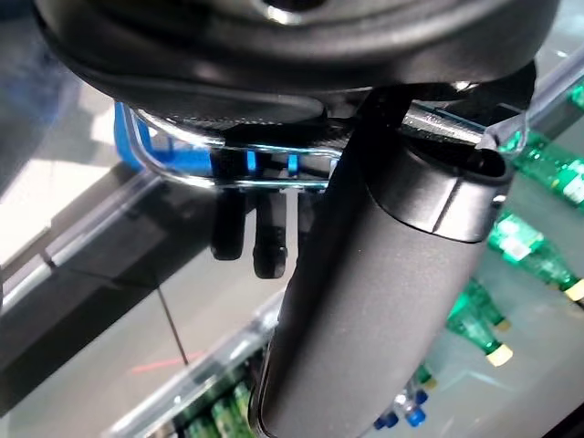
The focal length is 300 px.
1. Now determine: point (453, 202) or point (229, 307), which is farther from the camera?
point (229, 307)
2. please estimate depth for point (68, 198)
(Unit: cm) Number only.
67.3
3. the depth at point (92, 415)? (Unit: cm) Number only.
78.7
